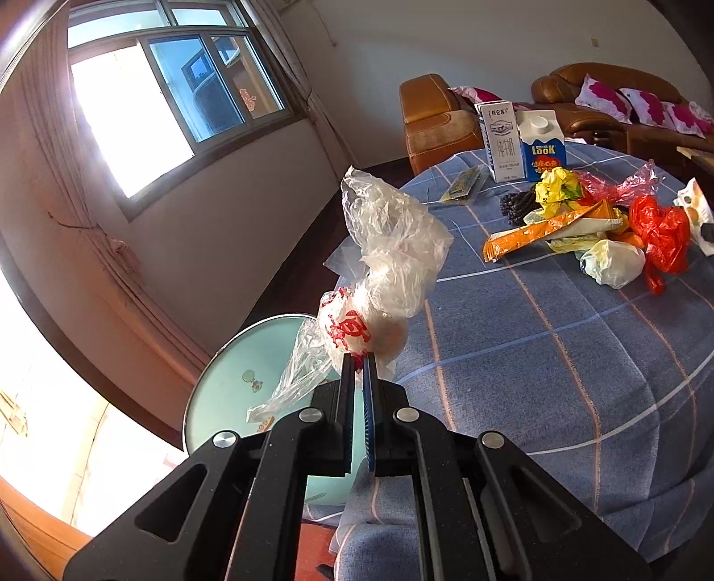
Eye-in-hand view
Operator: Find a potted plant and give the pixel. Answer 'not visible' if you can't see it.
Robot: not visible
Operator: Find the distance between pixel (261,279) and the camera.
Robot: Approximately 147.6 cm
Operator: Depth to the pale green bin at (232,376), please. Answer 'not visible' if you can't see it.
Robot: Approximately 33.4 cm
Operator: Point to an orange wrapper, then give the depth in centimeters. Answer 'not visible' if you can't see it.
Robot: (548,229), 19.5 cm
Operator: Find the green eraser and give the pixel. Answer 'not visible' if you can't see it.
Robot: not visible
